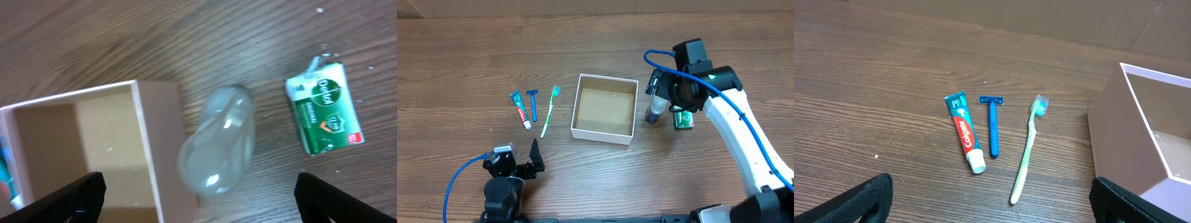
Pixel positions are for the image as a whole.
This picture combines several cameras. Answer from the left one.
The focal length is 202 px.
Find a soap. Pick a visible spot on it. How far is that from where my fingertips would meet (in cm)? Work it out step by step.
Where the fingertips would meet: at (196, 184), depth ~ 9.5 cm
Soap: at (323, 116), depth ~ 20.7 cm
Forward = object depth - fingertip depth = 20.7 - 9.5 = 11.2 cm
Right of the fingertips ~ 13.2 cm
Down from the fingertips ~ -2.9 cm
Total distance = sqrt(forward**2 + right**2 + down**2) = sqrt(11.2**2 + 13.2**2 + (-2.9)**2) = 17.6 cm
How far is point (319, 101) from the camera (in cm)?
20.6
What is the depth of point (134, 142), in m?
0.30
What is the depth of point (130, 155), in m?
0.31
